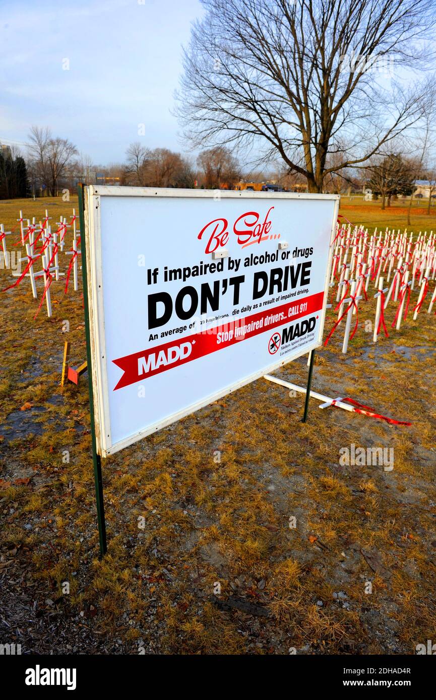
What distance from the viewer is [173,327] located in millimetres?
2863

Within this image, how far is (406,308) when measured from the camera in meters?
9.40

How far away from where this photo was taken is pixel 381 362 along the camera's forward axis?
681 cm

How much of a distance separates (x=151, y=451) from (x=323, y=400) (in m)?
2.38

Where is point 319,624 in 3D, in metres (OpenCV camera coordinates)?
(0.63, 1.71, 2.59)

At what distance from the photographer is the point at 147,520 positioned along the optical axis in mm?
3350

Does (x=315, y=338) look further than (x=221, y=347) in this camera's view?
Yes

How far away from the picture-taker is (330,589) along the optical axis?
9.27 feet

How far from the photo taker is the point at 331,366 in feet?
21.6

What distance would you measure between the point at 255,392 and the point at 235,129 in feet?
55.5

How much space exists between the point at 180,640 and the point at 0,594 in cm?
122

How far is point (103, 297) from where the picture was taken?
2.33m

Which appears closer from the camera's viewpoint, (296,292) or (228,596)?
(228,596)

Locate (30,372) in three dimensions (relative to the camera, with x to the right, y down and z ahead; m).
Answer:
(-2.64, 0.32, 5.87)

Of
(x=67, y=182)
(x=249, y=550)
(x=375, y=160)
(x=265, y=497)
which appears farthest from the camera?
(x=67, y=182)

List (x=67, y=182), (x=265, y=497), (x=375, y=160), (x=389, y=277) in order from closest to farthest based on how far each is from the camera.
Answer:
(x=265, y=497) → (x=389, y=277) → (x=375, y=160) → (x=67, y=182)

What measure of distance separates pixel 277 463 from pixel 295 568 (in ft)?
4.15

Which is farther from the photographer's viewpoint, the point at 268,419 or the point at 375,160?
the point at 375,160

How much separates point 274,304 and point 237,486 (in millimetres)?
1715

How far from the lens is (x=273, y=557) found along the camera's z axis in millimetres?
3070

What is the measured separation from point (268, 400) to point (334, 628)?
3.05 meters

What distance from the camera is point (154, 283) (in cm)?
262

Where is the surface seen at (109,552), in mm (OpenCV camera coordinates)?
(-785, 1469, 3016)
